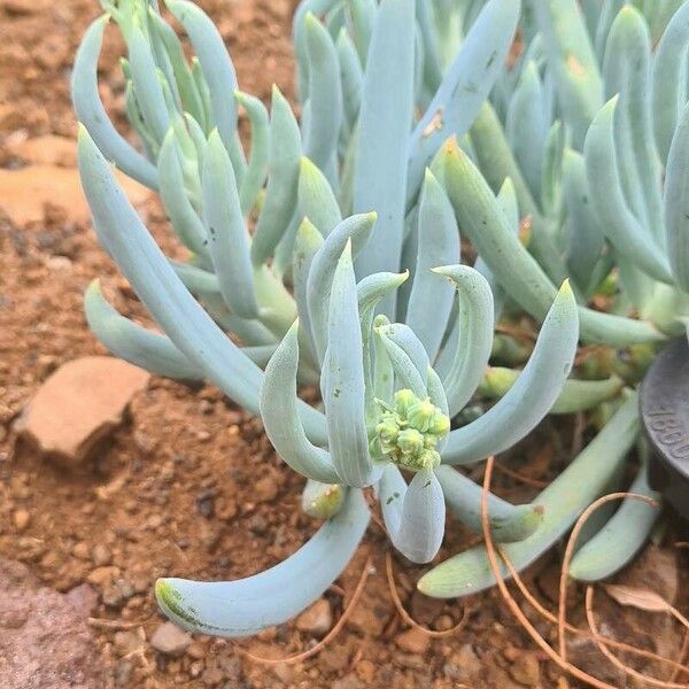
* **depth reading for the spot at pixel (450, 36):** 52.5 cm
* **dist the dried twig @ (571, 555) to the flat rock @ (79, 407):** 18.1 cm
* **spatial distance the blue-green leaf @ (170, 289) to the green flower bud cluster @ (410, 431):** 9.3 cm
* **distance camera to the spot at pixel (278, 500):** 50.7 cm
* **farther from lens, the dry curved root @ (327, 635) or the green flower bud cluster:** The dry curved root
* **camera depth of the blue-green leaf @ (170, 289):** 41.7 cm
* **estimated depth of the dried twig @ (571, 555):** 47.1 cm
